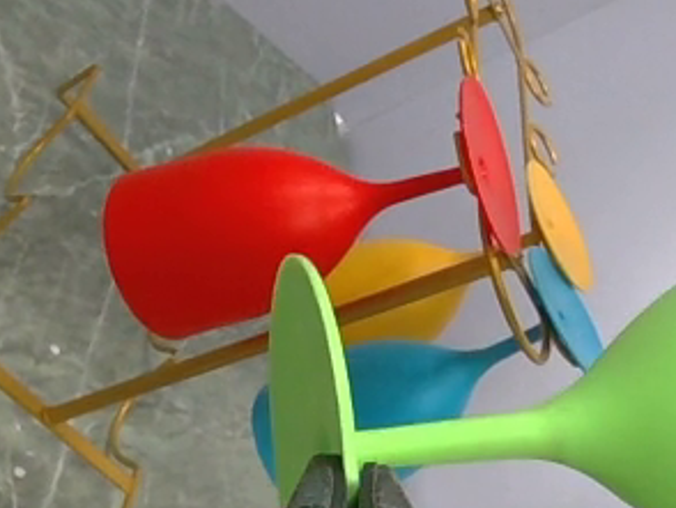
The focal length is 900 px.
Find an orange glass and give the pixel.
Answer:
(408, 274)

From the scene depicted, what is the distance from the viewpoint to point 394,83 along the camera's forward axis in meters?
1.178

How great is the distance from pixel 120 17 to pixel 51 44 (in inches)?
4.54

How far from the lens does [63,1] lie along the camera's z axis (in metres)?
0.771

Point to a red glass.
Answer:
[219,240]

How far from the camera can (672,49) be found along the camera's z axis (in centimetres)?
102.0

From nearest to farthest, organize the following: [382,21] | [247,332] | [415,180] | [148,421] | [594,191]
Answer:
[415,180] < [148,421] < [247,332] < [594,191] < [382,21]

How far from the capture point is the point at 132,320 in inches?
27.04

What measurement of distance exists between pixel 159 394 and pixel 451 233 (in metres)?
0.511

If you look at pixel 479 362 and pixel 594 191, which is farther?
pixel 594 191

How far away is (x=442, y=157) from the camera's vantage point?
1.143 meters

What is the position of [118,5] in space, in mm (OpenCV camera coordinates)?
(-196, -219, 841)

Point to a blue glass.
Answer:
(380,394)

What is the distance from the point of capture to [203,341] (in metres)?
0.753

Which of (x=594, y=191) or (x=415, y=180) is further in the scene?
(x=594, y=191)

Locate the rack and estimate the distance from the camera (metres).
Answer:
[1, 426], 0.542 metres

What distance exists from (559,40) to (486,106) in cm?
76.4

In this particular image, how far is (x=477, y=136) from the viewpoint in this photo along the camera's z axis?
36.8 centimetres

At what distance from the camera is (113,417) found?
0.626m

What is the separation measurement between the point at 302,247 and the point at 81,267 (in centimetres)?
32.6

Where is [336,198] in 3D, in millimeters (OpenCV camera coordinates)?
(0, -22, 387)
